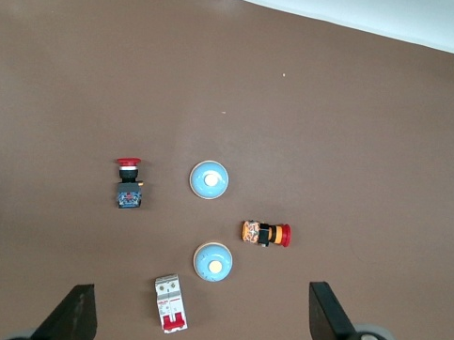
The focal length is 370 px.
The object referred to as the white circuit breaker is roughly 8.0 cm long.
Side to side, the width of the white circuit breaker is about 3.5 cm.
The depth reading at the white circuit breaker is 53.4 cm.
